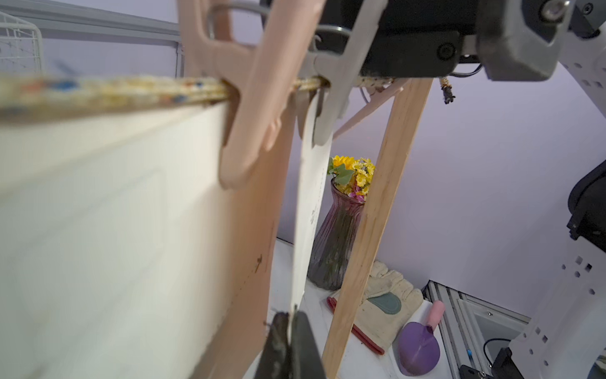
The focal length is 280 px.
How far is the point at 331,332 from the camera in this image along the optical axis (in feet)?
1.34

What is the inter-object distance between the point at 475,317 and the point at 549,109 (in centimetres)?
44.9

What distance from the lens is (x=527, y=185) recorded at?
0.62 m

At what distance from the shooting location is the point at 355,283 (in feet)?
1.20

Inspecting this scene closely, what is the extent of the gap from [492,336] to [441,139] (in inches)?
16.45

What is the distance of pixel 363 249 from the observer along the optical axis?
343 mm

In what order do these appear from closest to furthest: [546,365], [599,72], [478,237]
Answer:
[599,72]
[546,365]
[478,237]

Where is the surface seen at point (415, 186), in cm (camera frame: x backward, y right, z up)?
(-66.7, 26.1, 1.0)

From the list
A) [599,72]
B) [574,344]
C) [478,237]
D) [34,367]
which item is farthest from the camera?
[478,237]

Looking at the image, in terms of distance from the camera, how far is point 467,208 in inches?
26.10

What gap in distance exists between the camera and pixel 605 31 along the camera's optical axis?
0.655ft

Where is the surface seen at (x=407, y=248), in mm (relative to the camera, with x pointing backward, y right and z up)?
(-732, 264, -136)

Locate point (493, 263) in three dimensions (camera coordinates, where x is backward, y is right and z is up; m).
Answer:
(-0.701, 0.455, -0.162)

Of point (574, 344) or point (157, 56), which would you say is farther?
point (157, 56)

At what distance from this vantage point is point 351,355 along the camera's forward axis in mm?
512

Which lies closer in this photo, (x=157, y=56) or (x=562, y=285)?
(x=562, y=285)

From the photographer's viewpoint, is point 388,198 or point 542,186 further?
point 542,186

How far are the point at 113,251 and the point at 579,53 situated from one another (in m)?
0.33

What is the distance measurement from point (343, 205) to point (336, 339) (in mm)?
225

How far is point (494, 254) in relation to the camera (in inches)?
27.30

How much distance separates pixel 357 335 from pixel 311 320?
8.9 cm

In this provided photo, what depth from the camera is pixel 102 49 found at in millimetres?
430

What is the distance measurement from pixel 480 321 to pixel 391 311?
237 mm
